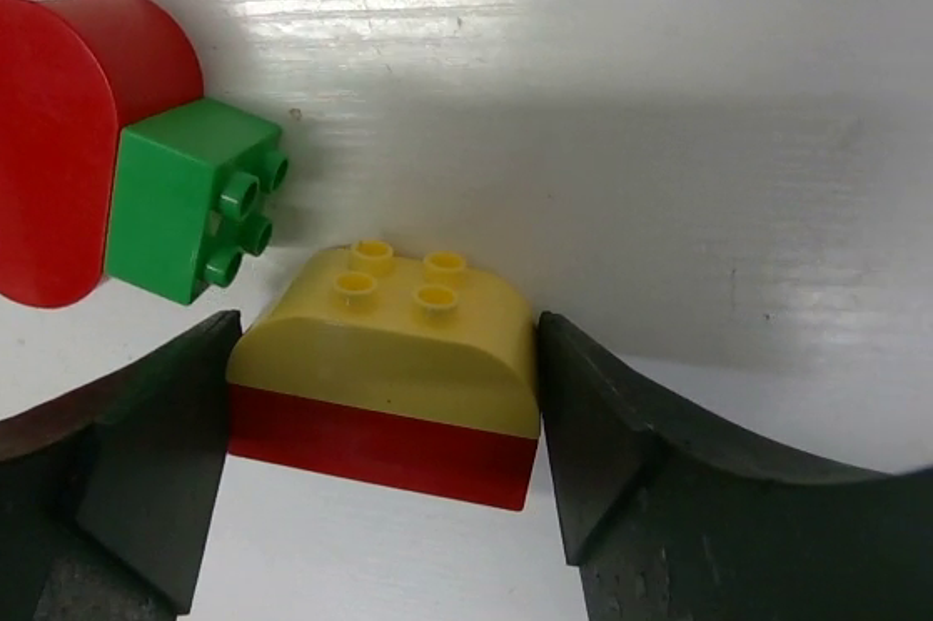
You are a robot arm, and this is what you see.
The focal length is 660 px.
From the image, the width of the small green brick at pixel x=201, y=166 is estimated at thirty millimetres.
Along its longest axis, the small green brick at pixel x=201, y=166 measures forty-two millimetres.
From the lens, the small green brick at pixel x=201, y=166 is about one hundred fourteen millimetres away.
